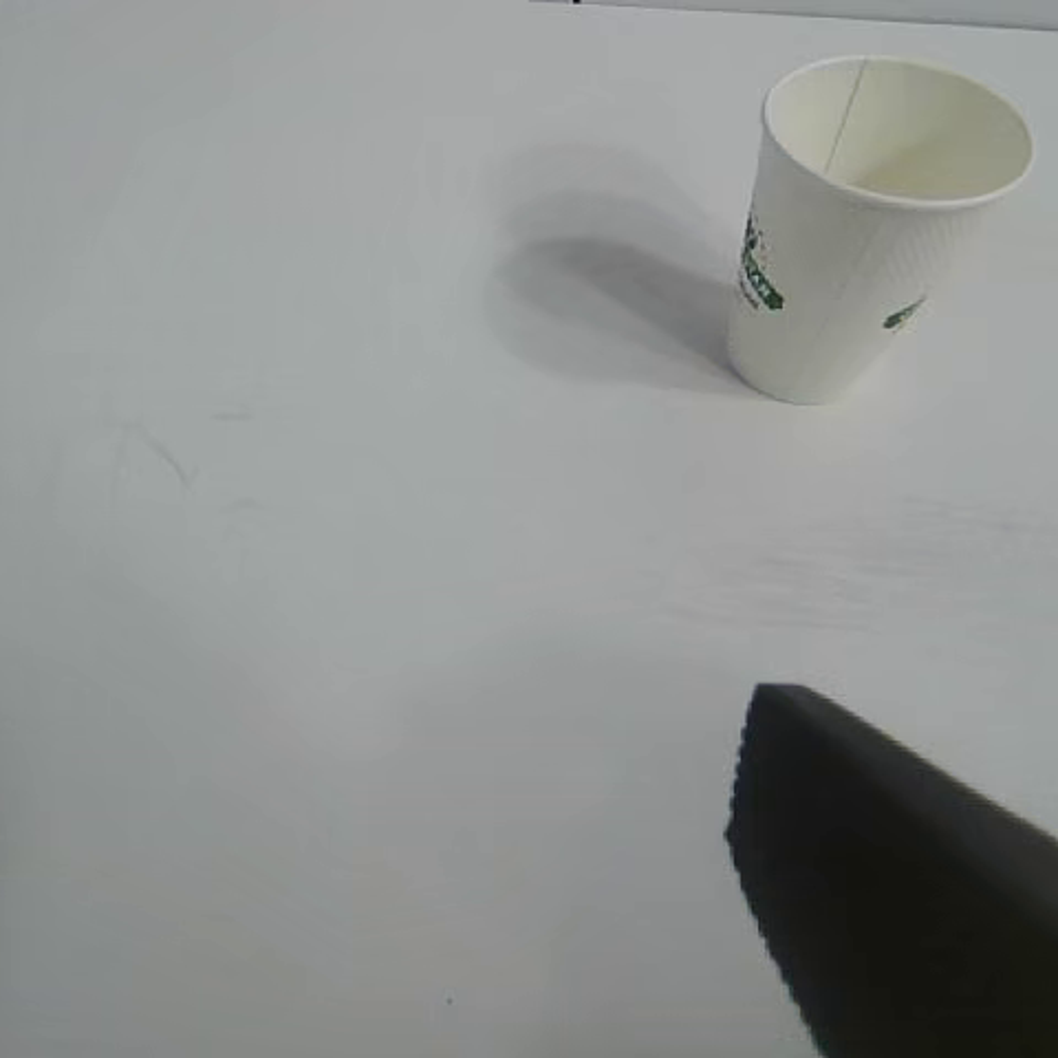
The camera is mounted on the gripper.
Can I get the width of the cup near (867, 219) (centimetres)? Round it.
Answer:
8 centimetres
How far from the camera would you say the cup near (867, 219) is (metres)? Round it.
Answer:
0.39 metres
